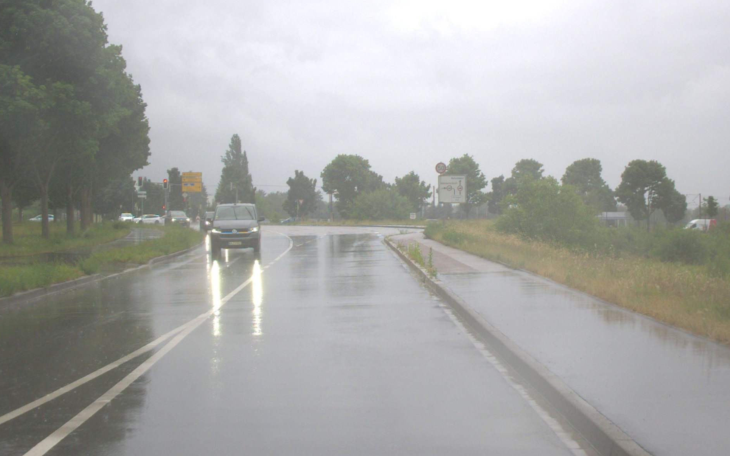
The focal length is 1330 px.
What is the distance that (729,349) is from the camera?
13255mm

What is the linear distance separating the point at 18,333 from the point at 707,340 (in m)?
14.1

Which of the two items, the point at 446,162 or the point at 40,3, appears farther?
the point at 446,162

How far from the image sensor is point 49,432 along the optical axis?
9137mm

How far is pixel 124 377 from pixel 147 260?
3016cm

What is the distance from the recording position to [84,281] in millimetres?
28957

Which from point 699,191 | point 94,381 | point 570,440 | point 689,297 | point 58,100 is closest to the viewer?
point 570,440

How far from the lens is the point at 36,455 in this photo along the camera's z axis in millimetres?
8144

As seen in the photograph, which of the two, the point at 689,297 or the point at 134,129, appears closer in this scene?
the point at 689,297

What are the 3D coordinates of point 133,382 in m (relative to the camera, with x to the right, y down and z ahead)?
(-2.06, 1.36, 11.82)

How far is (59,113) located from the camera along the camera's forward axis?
4933 cm

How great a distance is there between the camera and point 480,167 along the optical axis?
71147 millimetres

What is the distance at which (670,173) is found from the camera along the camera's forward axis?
1332cm

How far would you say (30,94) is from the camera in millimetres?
48110

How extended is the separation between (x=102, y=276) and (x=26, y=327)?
7.03m

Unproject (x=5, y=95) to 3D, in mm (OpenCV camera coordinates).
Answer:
(-12907, -4740, 47715)

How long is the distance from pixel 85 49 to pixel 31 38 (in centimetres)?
201

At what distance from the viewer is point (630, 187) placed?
13474 millimetres

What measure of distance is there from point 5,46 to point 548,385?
41306mm

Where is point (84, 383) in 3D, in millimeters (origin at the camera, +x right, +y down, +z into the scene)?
(-2495, 1376, 11824)

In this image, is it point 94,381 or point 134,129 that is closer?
point 94,381

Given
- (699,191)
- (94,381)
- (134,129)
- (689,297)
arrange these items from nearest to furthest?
(94,381) < (699,191) < (689,297) < (134,129)

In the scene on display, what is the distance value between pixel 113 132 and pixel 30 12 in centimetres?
1388
